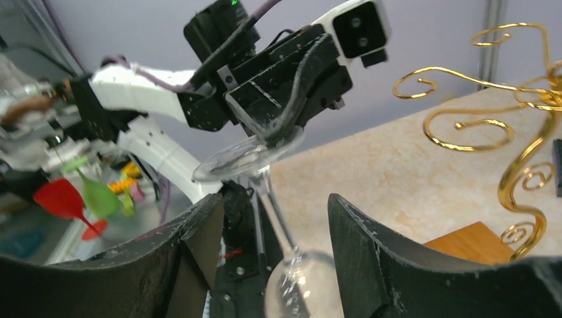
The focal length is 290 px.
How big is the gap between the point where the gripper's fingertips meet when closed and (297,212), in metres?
0.508

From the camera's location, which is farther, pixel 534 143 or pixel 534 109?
pixel 534 109

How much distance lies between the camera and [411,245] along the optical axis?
3.32 inches

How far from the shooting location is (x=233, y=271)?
55.6cm

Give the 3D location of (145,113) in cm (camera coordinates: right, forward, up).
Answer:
(-24.1, 50.7, 8.4)

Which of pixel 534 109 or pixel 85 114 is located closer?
pixel 85 114

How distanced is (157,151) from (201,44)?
26.4 cm

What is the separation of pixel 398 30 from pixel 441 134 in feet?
0.944

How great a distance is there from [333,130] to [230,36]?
613mm

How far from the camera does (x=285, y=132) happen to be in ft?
0.559

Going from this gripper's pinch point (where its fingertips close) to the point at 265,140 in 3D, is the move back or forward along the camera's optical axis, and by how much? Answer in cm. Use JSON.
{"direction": "forward", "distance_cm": 1.9}

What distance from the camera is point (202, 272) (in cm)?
11.0

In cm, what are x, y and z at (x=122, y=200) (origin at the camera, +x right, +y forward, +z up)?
(-49.8, 89.2, -12.4)

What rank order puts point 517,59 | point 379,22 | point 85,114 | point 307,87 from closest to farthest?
point 307,87, point 379,22, point 85,114, point 517,59

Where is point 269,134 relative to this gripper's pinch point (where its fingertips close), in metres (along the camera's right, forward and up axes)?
(-0.003, 0.019, 0.036)

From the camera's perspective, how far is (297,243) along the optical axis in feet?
1.898

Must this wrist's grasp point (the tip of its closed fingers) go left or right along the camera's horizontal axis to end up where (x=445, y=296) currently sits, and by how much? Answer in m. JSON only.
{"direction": "right", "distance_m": 0.032}

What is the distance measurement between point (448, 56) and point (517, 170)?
65.2 centimetres

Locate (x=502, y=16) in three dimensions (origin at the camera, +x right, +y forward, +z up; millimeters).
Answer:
(563, 721, 367)

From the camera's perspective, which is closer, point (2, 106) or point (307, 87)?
point (307, 87)

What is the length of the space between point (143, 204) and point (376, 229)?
887mm

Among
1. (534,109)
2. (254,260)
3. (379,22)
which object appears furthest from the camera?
(534,109)

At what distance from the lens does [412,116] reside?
2.632 feet

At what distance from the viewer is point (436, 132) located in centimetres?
71.6

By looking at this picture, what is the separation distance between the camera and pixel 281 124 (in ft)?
0.556

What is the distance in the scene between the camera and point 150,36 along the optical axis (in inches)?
25.71

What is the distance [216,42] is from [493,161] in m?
0.600
